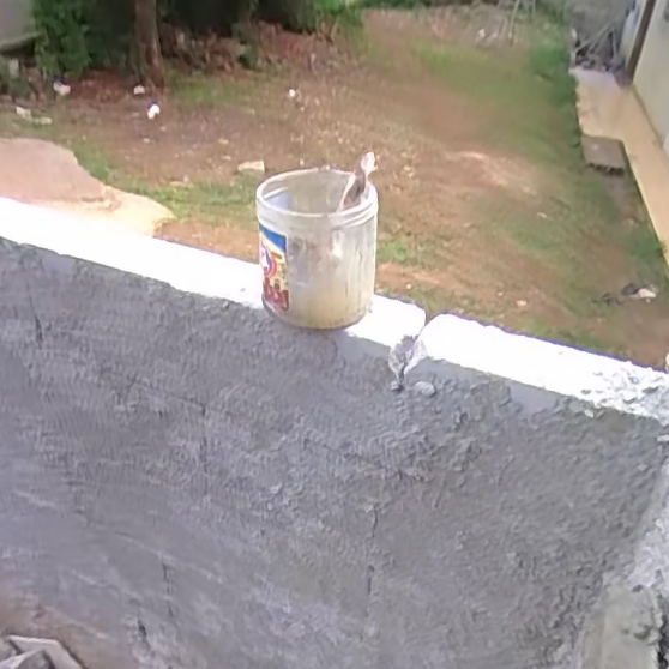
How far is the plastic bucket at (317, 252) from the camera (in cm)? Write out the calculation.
Endpoints: (316, 167), (317, 329)
True size ≈ 20.3 cm
Size in the image = √((317 - 316)² + (329 - 167)²) = 162 px
Focal length ≈ 670 px
Depth = focal length × true size / size in the image = 670 × 20.3 / 162 = 84.0 cm
